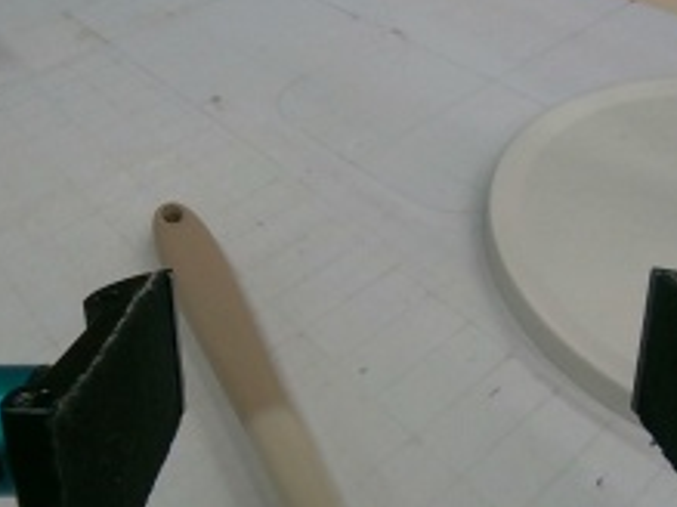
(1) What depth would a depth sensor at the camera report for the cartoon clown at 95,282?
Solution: I don't see a cartoon clown.
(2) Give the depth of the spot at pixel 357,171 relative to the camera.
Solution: Close to 12.1 in.
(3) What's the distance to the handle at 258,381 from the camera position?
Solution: Somewhere near 8.6 in.
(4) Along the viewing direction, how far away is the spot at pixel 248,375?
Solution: Its depth is about 8.7 in.
